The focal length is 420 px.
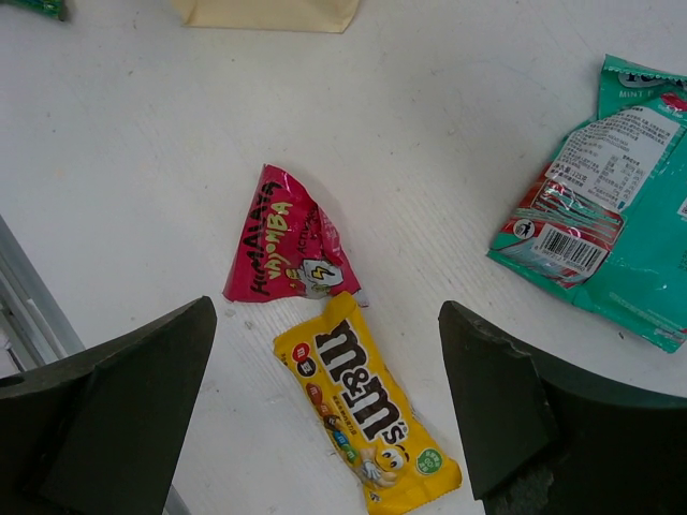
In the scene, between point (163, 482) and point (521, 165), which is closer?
point (163, 482)

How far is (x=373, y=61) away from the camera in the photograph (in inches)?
10.69

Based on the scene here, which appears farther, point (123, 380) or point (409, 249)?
point (409, 249)

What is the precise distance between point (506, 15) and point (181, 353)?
277 mm

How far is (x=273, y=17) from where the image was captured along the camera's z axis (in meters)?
0.272

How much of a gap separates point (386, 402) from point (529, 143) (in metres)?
0.184

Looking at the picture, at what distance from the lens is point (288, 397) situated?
277 mm

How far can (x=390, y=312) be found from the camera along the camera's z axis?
0.271 metres

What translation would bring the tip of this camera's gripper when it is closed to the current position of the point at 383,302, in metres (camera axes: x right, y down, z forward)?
(0.032, 0.008, 0.122)

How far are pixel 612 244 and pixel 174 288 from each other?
27.1cm

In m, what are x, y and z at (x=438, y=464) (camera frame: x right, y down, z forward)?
(0.056, 0.119, 0.249)

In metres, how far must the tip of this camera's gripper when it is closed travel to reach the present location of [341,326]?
0.108

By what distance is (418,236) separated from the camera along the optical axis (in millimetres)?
270

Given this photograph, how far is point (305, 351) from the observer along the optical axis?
25.9 centimetres

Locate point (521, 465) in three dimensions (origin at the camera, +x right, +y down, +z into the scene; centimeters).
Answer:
(3.6, 4.1, 8.4)

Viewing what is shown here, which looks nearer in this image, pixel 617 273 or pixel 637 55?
pixel 617 273

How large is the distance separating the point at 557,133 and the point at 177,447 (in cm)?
26.8

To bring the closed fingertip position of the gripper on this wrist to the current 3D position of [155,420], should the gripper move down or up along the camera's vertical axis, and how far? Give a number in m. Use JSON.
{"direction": "down", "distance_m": 0.023}

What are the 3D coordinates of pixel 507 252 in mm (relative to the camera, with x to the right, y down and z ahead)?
(100, -7, 256)

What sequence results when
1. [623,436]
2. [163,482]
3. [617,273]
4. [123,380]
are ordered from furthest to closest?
1. [617,273]
2. [163,482]
3. [123,380]
4. [623,436]

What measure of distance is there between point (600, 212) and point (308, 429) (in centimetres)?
22.2

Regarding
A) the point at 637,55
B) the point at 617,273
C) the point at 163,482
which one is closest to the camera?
the point at 163,482

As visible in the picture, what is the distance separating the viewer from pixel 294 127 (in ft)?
0.905

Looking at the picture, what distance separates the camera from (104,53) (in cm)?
28.7

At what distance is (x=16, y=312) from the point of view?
0.975ft

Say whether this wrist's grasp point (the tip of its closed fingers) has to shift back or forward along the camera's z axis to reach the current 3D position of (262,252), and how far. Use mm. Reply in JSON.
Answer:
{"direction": "forward", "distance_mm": 101}

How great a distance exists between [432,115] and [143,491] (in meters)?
0.249
